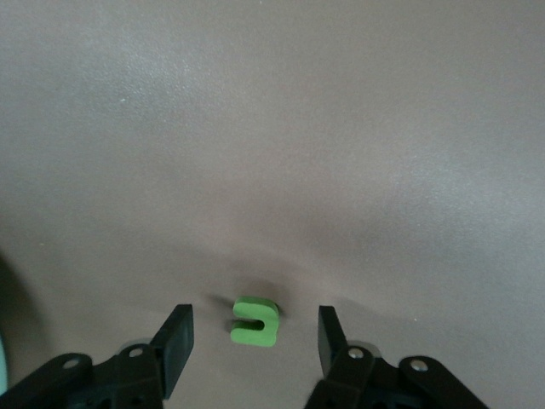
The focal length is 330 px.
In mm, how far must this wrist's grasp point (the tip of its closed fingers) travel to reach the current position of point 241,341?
13

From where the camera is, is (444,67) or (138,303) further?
(138,303)

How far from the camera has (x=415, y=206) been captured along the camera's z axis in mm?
165

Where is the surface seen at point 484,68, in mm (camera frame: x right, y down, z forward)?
(98, -65, 153)

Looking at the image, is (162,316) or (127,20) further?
(162,316)

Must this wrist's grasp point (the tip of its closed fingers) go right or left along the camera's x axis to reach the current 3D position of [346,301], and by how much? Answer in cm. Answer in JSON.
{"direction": "right", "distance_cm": 4.8}

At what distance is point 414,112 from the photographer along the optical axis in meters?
0.157

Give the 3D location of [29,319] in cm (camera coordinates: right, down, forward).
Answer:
(-13.4, 6.1, 17.8)

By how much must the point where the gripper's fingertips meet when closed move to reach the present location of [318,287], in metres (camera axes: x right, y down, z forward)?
(0.033, -0.021, 0.009)

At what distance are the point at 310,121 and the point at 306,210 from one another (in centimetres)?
4.4

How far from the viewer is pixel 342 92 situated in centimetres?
15.6

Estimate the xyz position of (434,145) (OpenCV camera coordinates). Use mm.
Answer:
(78, -31, 160)

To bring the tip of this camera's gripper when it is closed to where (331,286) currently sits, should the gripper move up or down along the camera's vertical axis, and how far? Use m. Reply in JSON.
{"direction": "up", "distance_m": 0.021}

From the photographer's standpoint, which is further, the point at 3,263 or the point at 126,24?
the point at 3,263

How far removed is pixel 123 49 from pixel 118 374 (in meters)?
0.140

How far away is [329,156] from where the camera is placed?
0.530 ft

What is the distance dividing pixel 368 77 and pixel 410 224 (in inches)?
2.94

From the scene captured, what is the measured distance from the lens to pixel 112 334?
0.588ft

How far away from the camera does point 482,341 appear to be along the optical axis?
0.577 ft

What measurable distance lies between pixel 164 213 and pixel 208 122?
51 millimetres

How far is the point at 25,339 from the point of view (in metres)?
0.180

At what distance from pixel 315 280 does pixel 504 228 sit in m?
0.099

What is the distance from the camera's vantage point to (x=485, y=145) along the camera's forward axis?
0.159 meters

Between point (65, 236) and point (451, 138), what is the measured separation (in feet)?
0.662

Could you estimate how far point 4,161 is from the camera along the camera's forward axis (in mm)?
166
